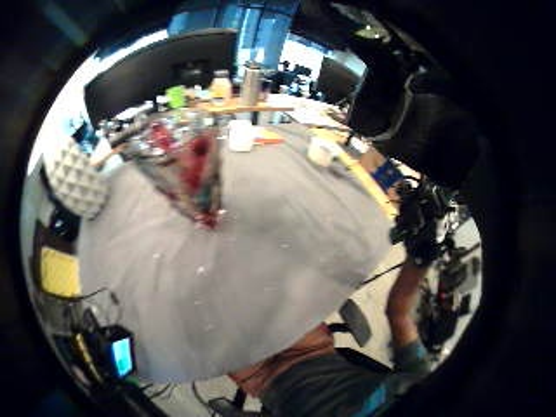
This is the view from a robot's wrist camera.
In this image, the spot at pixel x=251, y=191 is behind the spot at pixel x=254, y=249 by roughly 9.2 cm.
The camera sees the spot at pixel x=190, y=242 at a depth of 29.5 cm.
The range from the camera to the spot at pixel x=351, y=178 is 42.3 cm.
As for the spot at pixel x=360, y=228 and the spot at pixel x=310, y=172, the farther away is the spot at pixel x=310, y=172.
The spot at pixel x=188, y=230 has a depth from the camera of 31.1 cm.
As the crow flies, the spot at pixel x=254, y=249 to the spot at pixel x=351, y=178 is 48.7 cm.
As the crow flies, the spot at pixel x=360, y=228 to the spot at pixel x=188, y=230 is 47.2 cm.
